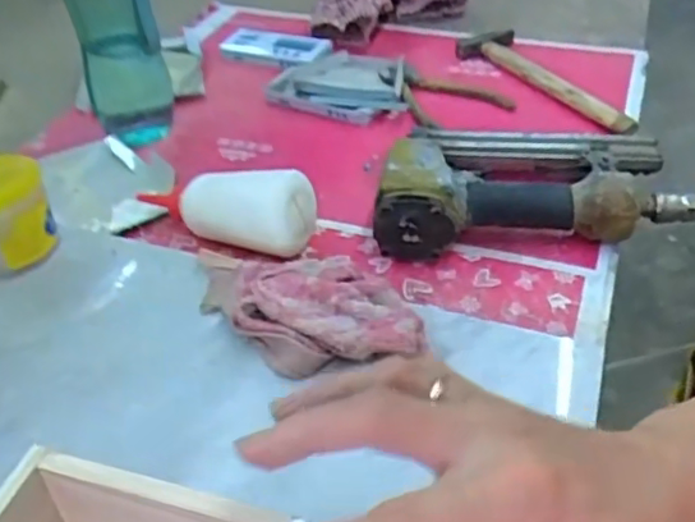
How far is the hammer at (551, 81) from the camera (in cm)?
77.5
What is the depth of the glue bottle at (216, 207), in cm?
58.1
